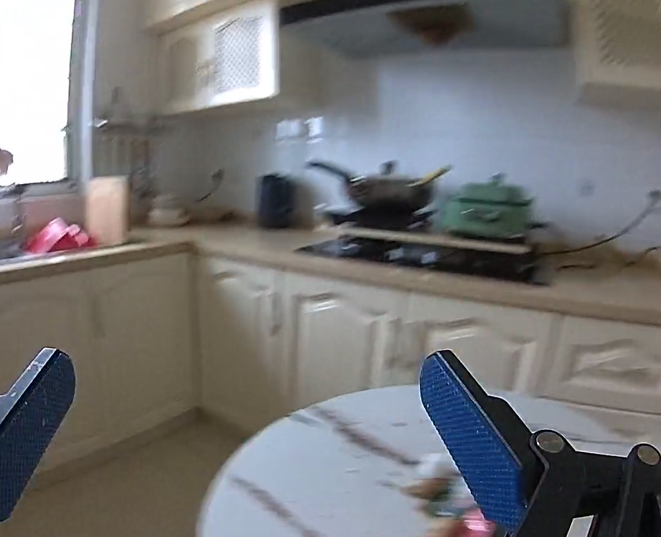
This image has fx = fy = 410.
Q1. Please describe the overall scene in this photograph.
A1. The photograph shows a kitchen with cream-coloured cabinets and a beige countertop running along two walls, with a window on the left. Cookware rests on a black stove beneath a range hood, and a round white table with brownish veining stands in the foreground. Two blue-padded gripper fingers are visible at the lower edges of the view.

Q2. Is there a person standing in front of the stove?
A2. No, nobody is standing there.

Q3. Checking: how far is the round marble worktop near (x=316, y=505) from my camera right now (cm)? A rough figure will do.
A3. I'd say 39 centimeters.

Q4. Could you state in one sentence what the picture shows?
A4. The picture shows a slightly blurred view of a domestic kitchen, seen from behind the blue-padded fingers of a gripper.

